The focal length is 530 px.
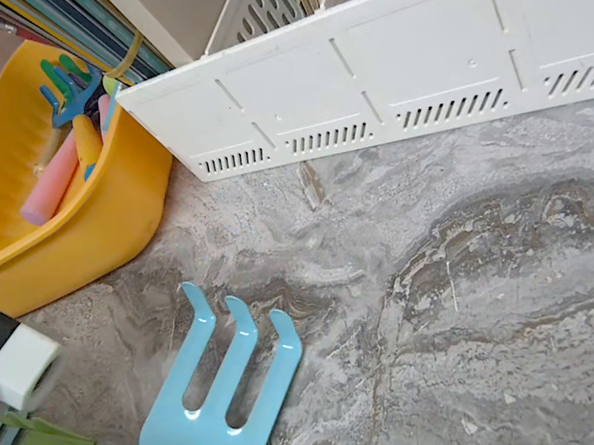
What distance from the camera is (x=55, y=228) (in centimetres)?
36.3

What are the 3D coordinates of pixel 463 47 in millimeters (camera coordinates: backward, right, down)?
(-260, 83, -80)

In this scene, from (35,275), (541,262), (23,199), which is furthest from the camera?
(23,199)

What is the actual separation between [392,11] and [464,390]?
0.17 meters

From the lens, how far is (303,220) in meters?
0.34

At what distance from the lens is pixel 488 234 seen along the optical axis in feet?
0.84

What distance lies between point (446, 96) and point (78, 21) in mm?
211

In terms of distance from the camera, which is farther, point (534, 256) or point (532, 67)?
point (532, 67)

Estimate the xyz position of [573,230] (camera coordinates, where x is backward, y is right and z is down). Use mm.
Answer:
(-232, 127, 3)

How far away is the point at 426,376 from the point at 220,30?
8.93 inches

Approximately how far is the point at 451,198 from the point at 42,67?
0.50m

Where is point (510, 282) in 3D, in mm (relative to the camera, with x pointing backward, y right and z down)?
(-237, 99, 26)

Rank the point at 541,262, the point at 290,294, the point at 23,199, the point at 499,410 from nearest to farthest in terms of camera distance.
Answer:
the point at 499,410, the point at 541,262, the point at 290,294, the point at 23,199

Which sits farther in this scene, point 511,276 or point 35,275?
point 35,275

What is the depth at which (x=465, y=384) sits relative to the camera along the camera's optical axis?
22.5cm

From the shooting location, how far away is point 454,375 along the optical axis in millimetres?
230

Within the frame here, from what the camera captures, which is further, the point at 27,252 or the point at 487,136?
the point at 27,252

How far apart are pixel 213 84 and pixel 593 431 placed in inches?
10.45

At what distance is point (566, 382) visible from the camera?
0.20 metres

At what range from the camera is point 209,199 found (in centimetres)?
41.6

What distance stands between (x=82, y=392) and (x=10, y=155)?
12.03 inches

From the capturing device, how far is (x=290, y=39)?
0.29 meters

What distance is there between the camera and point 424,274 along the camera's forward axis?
0.27 metres
